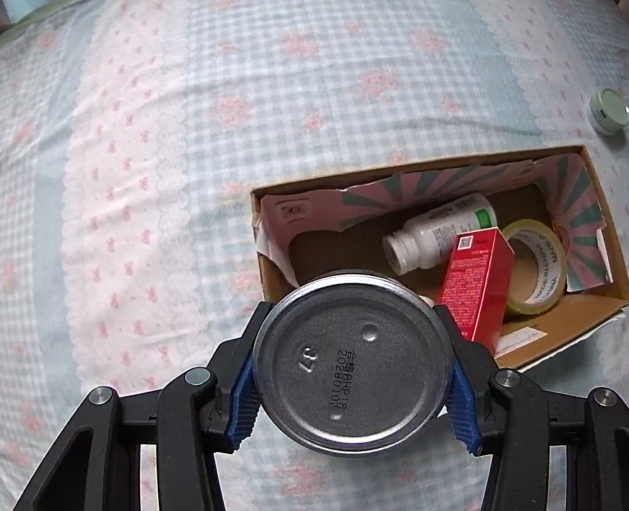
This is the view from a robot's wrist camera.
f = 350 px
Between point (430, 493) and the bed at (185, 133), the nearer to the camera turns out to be point (430, 493).
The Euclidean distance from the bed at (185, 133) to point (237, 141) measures 2.6 inches.
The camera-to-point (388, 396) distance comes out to 3.2 inches.
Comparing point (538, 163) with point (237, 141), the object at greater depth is point (237, 141).
